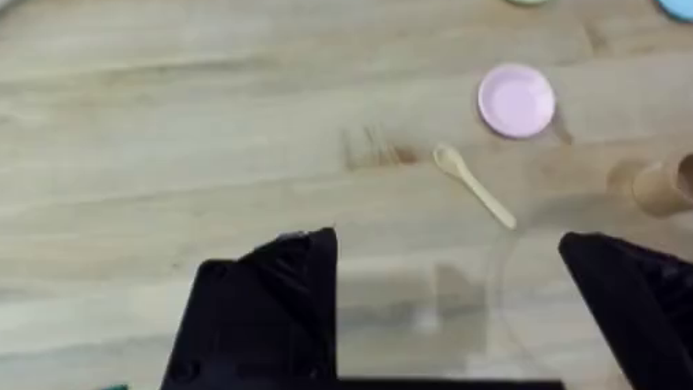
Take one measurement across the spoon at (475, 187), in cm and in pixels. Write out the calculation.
True size ~ 11.2 cm
Opposite edges: (436, 147), (515, 227)
Size in pixels = sqrt((515 - 436)**2 + (227 - 147)**2) = 112 px
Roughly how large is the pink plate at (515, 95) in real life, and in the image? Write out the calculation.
True size ~ 7.9 cm
Opposite edges: (479, 101), (555, 101)
Size in pixels = 555 - 479 = 76 px
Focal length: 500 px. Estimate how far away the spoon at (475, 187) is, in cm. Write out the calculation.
Distance from the camera = focal length * true size / size in pixels = 500 * 11.2 / 112 = 50.0 cm
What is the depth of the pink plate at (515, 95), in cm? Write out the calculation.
Distance from the camera = focal length * true size / size in pixels = 500 * 7.9 / 76 = 52.0 cm
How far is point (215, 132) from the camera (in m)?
0.51
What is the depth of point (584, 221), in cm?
50.3
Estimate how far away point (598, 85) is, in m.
0.53
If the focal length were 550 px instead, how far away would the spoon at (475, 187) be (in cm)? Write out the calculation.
Distance from the camera = focal length * true size / size in pixels = 550 * 11.2 / 112 = 55.0 cm
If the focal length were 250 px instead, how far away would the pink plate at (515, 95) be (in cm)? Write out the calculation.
Distance from the camera = focal length * true size / size in pixels = 250 * 7.9 / 76 = 26.0 cm
